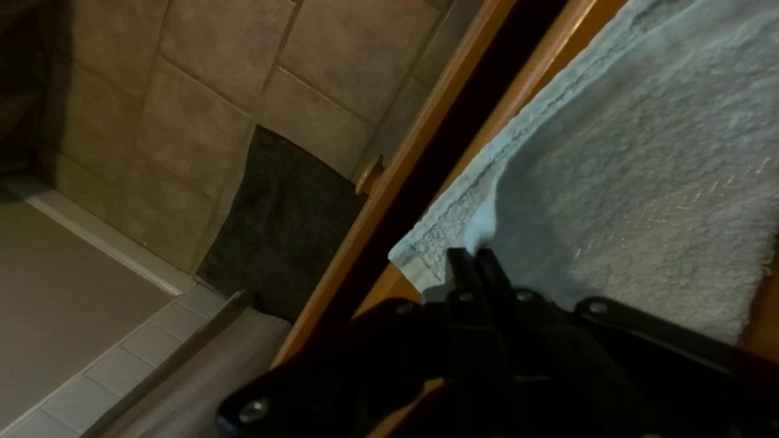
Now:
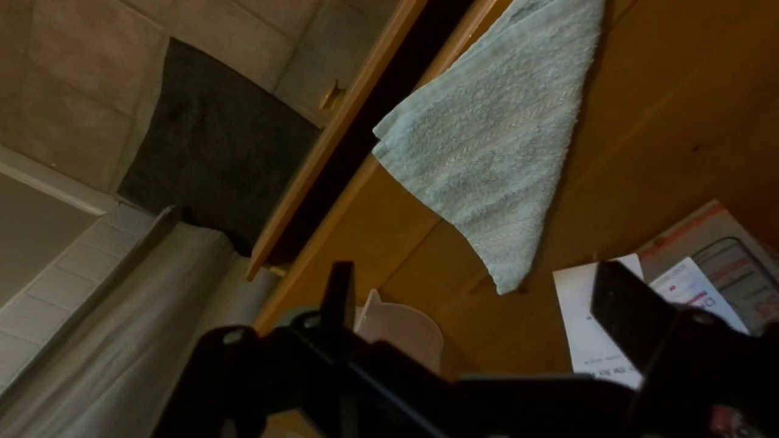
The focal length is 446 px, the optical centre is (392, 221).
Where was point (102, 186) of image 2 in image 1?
[184, 266]
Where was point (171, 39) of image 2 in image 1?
[257, 126]
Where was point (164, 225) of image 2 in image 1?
[232, 309]
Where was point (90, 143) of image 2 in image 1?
[178, 224]
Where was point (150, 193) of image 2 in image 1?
[225, 275]
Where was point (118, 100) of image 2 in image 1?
[205, 183]
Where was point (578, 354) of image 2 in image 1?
out of view
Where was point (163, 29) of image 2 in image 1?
[250, 117]
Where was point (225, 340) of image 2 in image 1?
on the gripper
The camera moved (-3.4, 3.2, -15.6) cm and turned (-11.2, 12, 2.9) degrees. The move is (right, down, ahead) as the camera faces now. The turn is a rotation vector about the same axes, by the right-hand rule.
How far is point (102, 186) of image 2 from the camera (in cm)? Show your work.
Match in image 1: (184, 266)
Lens distortion: small
Corrected for the turn = (184, 266) rotated by (11.2, -12, -2.9) degrees = (57, 193)
Shift in x = 57 - 102 = -45 px
Pixels from centre = 57 - 392 = -335 px
Depth = (focal length * move right - pixels from centre * move ahead) / shift = (446 * (-3.4) - (-335) * (-15.6)) / (-45) = (-1516.4 - 5226) / (-45) = -6742.4 / (-45) = 149.8 cm
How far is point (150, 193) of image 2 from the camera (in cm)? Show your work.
Match in image 1: (225, 275)
Lens distortion: small
Corrected for the turn = (225, 275) rotated by (11.2, -12, -2.9) degrees = (110, 200)
Shift in x = 110 - 150 = -40 px
Pixels from centre = 110 - 392 = -282 px
Depth = (focal length * move right - pixels from centre * move ahead) / shift = (446 * (-3.4) - (-282) * (-15.6)) / (-40) = (-1516.4 - 4399.2) / (-40) = -5915.6 / (-40) = 147.9 cm
